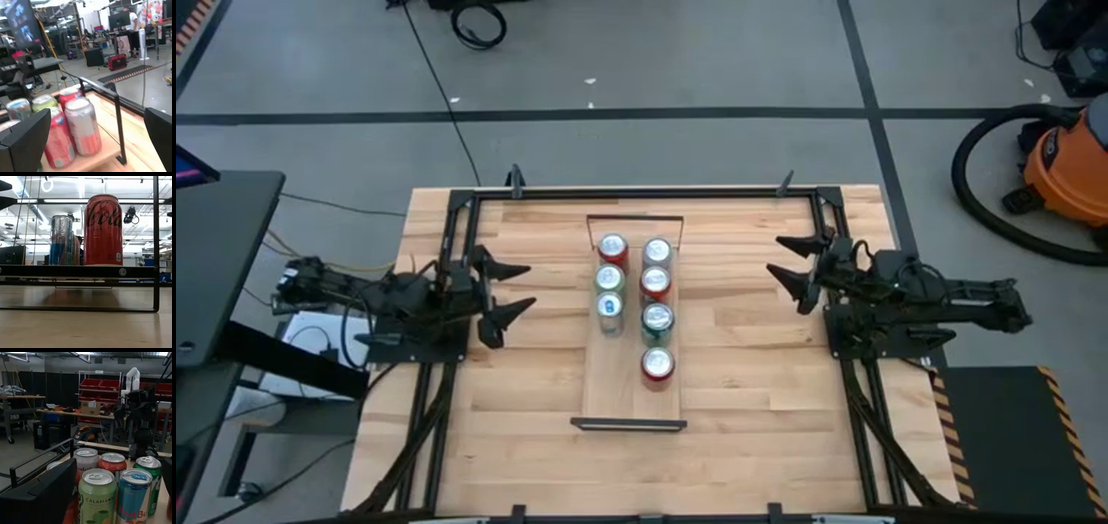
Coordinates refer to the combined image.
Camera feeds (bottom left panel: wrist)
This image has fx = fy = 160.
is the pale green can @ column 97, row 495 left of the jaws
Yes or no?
Yes
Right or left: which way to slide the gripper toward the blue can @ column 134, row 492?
Right
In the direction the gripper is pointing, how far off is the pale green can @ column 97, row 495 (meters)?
~0.102m
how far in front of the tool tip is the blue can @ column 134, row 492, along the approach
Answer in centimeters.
~9.6cm
